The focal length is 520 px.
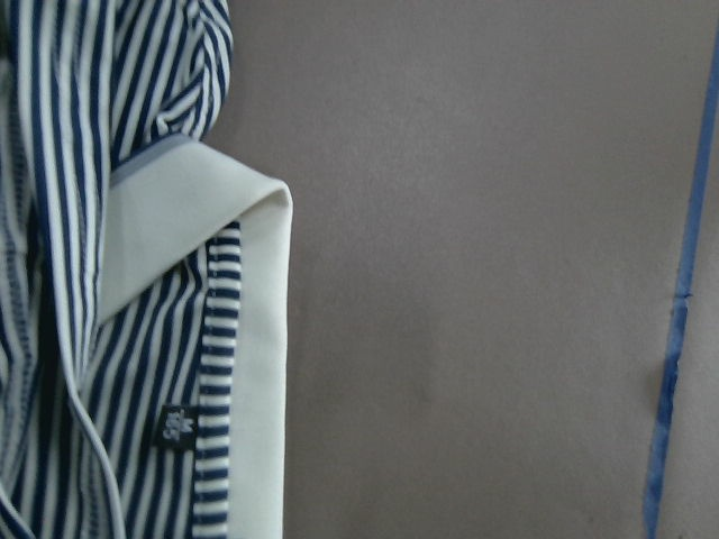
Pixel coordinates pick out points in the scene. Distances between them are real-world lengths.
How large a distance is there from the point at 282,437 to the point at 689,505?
0.21 meters

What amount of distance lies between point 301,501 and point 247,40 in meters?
0.19

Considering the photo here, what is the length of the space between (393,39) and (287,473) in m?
0.20

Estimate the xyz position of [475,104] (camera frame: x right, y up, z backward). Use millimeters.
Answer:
(56, 80, -255)

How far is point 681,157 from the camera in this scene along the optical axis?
30.2cm

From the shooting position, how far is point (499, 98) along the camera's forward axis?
0.26m

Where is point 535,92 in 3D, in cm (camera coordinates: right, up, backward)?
(9.1, 9.1, -27.1)

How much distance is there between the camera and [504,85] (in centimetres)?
26.4

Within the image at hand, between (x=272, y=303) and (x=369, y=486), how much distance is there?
82 millimetres

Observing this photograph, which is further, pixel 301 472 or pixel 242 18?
pixel 242 18

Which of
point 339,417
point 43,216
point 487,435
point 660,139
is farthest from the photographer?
point 660,139

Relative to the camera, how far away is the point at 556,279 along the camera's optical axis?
0.25 meters

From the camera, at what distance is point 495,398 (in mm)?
230

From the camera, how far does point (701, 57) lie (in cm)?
32.6

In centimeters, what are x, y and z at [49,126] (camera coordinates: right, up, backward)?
(-9.6, 4.4, -16.1)

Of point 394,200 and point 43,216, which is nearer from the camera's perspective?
point 43,216

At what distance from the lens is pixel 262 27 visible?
8.74 inches

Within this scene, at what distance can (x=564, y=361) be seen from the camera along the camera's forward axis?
0.25 meters

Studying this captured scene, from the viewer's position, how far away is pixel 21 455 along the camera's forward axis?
155 mm

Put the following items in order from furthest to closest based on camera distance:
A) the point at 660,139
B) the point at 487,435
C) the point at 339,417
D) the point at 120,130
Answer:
the point at 660,139
the point at 487,435
the point at 339,417
the point at 120,130

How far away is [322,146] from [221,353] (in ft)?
0.32

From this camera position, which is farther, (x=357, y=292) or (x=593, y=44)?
(x=593, y=44)

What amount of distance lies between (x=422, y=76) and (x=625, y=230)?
135 mm
